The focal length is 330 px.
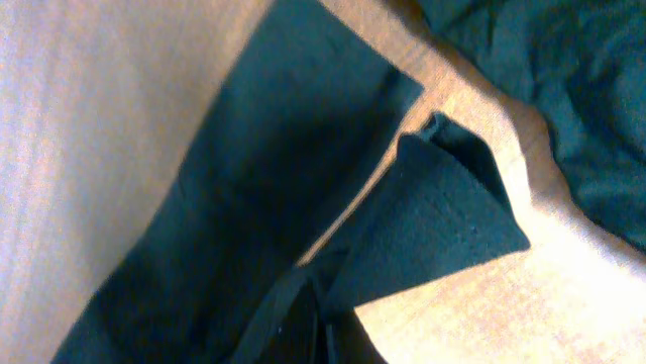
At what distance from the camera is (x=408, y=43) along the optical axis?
21.1 cm

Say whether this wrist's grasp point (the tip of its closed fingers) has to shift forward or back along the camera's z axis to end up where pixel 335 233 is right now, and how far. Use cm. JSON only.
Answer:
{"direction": "forward", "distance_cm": 16.0}

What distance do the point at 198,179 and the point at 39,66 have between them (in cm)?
22.5

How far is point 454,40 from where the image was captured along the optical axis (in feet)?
0.612

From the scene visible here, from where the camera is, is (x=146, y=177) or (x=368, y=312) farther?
(x=146, y=177)

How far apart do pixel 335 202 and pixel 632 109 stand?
6.78 inches

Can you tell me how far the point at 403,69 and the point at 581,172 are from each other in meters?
0.117

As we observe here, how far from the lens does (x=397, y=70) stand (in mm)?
214

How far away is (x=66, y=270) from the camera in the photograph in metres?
0.406

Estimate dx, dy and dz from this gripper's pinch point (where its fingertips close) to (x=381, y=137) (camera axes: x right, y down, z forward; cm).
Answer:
(4.2, -6.5, 13.0)

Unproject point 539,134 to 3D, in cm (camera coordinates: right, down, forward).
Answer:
(13.2, -2.7, 19.5)

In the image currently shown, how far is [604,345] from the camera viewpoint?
20.7cm

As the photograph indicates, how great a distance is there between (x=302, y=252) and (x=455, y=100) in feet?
0.530

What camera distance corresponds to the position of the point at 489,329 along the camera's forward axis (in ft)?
0.757

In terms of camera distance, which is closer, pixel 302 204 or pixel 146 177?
pixel 302 204

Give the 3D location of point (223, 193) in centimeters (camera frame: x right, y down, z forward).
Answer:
(-8.5, 1.1, 28.8)

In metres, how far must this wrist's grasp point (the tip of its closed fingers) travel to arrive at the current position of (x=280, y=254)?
0.190

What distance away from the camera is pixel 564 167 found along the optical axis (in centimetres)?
17.9

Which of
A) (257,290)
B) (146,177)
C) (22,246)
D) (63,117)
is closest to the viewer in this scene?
(257,290)

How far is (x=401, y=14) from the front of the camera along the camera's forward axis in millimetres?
208

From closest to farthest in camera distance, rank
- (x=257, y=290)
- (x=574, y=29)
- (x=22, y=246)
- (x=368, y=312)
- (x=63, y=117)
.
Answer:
(x=574, y=29) < (x=368, y=312) < (x=257, y=290) < (x=63, y=117) < (x=22, y=246)

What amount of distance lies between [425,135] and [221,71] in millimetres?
168

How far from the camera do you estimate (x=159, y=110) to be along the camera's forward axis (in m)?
0.297

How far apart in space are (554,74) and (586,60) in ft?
0.046

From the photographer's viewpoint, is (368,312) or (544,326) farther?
(368,312)

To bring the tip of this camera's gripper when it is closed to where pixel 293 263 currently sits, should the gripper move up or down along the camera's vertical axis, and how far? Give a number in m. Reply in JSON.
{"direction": "down", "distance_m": 0.035}

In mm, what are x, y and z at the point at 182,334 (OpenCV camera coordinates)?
(-147, 163, 346)
